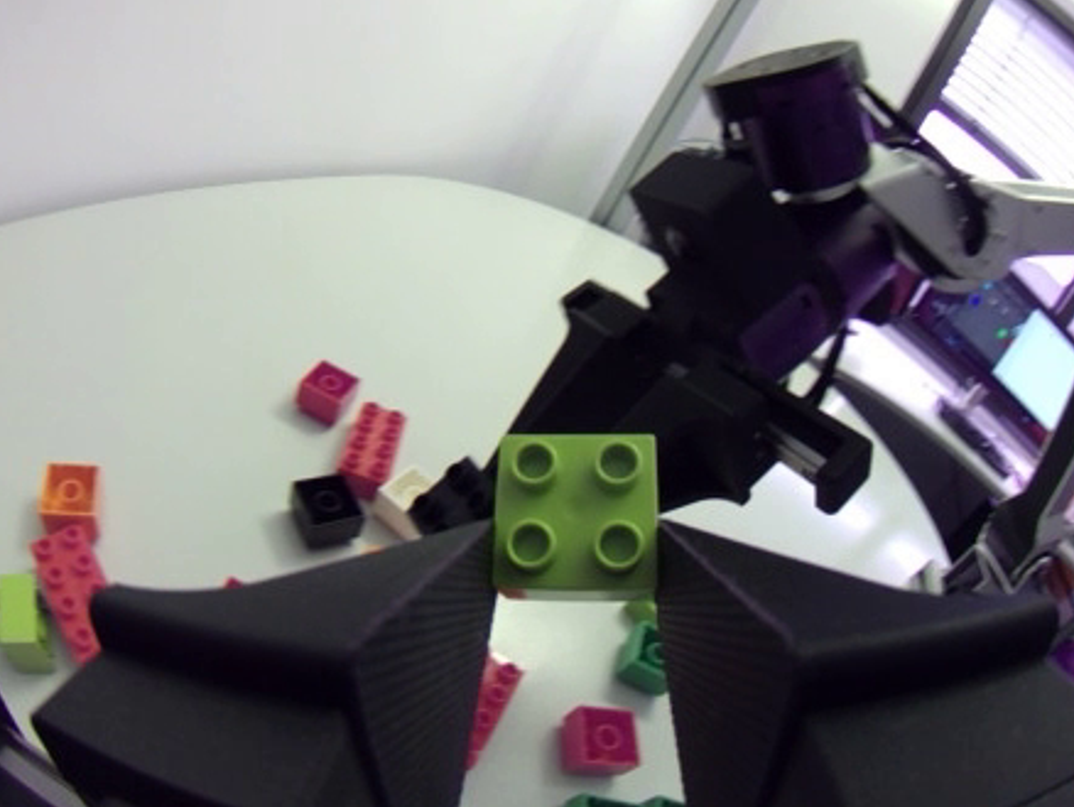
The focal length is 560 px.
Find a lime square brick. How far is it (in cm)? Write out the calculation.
Pixel: (577, 479)
Opposite edges: (574, 596), (578, 434)
Size in pixels = sqrt((578 - 574)^2 + (596 - 434)^2) = 162 px
True size: about 3.2 cm
Distance from the camera = focal length * true size / size in pixels = 560 * 3.2 / 162 = 11.1 cm
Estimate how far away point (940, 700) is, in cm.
3.5
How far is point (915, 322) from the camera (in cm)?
150.7
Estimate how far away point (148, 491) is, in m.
0.227
